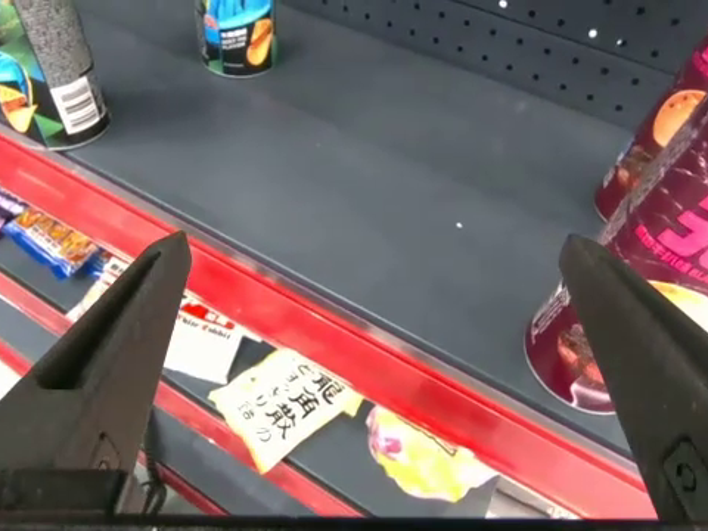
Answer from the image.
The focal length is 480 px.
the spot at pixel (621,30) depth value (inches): 15.1
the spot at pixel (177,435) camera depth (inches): 39.0
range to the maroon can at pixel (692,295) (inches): 6.9
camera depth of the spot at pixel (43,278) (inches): 28.8
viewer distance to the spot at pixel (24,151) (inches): 12.5
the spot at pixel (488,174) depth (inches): 14.2
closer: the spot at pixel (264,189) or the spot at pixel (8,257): spot at pixel (264,189)
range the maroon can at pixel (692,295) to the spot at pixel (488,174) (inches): 8.0
